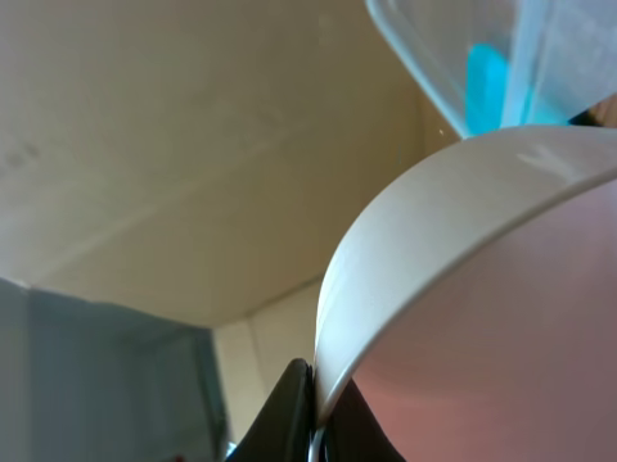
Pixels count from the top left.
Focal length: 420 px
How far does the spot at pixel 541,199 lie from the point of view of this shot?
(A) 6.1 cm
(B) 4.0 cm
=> (A)
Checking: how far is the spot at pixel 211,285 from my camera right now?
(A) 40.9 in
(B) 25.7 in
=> (A)
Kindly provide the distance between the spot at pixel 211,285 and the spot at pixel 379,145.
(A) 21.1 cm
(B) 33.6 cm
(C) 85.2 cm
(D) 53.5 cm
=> (D)
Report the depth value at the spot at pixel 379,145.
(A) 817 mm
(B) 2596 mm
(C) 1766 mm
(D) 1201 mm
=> (A)
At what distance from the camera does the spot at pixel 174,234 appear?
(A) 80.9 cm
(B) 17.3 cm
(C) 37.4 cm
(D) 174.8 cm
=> (A)
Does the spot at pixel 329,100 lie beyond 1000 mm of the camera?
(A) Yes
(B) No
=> (B)
